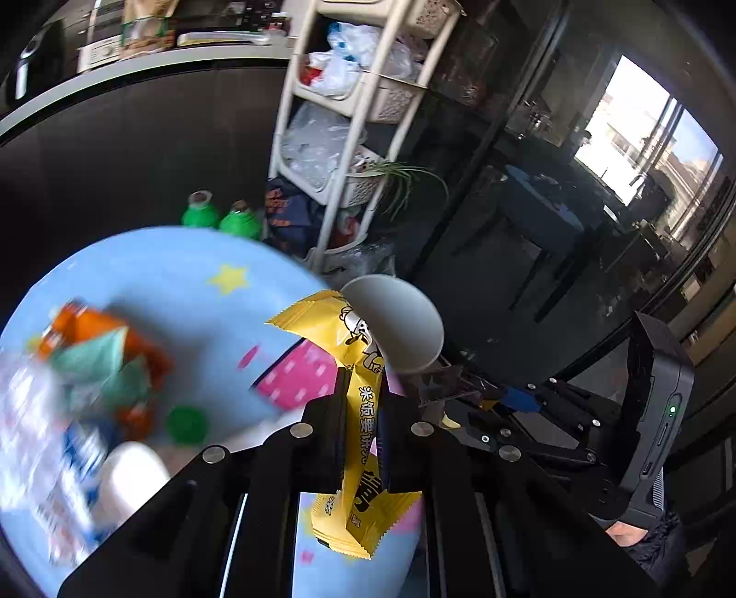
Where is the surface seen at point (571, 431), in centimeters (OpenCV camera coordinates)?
(15.0, 8.6, 14.4)

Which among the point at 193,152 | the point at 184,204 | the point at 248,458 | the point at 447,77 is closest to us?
the point at 248,458

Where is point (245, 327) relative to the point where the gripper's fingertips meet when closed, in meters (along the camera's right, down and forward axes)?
(-0.120, -0.016, 0.151)

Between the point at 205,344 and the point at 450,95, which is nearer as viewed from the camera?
the point at 205,344

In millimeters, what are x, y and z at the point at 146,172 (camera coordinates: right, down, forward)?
(-724, -467, 667)

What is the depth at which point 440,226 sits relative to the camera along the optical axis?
831 millimetres

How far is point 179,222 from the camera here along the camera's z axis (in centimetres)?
93.3

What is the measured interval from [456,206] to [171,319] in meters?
0.777

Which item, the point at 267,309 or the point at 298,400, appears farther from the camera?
the point at 267,309

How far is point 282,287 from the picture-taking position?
32.5cm

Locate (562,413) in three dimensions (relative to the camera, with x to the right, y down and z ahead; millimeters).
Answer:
(148, 76, 156)

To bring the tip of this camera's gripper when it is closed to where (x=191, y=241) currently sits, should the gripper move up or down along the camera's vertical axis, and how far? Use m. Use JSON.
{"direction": "up", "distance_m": 0.128}

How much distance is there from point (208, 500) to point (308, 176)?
0.872 meters

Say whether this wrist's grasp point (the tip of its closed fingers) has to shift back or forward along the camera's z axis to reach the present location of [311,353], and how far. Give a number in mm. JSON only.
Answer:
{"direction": "forward", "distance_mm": 155}

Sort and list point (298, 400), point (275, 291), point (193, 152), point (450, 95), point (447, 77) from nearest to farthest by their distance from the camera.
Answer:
point (298, 400)
point (275, 291)
point (447, 77)
point (450, 95)
point (193, 152)

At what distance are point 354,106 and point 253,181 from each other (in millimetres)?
704

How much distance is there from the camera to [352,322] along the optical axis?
0.431ft

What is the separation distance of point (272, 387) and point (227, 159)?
101.4 cm

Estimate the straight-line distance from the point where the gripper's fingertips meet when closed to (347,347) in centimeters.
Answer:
2.0

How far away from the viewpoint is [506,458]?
0.207ft

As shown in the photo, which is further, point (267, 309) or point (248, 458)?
point (267, 309)

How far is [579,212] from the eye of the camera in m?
1.039

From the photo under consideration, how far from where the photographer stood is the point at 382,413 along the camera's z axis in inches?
3.69

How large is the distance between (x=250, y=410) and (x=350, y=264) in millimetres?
712

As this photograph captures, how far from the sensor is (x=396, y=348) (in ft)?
1.974

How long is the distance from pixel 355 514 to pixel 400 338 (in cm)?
51.0

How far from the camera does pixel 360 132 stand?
1.925 ft
